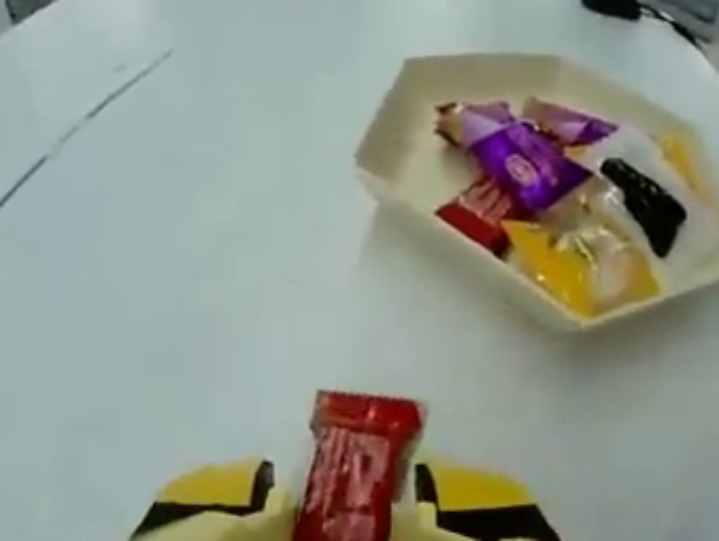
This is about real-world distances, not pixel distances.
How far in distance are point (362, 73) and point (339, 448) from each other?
265 mm

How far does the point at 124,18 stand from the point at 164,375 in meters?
0.543

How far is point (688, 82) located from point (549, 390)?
39.3cm

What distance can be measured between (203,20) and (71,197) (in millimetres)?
294

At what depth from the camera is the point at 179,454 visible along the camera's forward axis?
0.458ft

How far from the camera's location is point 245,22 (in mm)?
395

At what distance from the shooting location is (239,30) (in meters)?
0.379

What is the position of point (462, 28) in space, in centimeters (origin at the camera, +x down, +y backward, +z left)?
(-22.4, -36.8, -9.8)

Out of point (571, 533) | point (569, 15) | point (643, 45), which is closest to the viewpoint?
point (571, 533)

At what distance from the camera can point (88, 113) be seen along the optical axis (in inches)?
11.66

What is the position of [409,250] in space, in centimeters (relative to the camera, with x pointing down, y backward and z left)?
(-0.9, -19.7, -2.2)

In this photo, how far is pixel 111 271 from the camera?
19.3cm

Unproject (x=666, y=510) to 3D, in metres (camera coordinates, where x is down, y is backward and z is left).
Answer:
(0.086, -0.117, -0.112)

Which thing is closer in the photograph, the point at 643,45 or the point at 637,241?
the point at 637,241

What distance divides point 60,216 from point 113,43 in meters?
0.302

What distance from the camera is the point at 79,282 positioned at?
0.189 metres

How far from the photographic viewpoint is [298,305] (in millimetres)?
179

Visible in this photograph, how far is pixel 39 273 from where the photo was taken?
0.193 metres

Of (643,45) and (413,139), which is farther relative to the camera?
(643,45)

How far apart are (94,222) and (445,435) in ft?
0.674

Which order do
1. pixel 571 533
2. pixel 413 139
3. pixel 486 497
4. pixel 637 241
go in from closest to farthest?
pixel 486 497
pixel 571 533
pixel 637 241
pixel 413 139

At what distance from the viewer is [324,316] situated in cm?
17.6

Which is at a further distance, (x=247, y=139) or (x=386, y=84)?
(x=386, y=84)
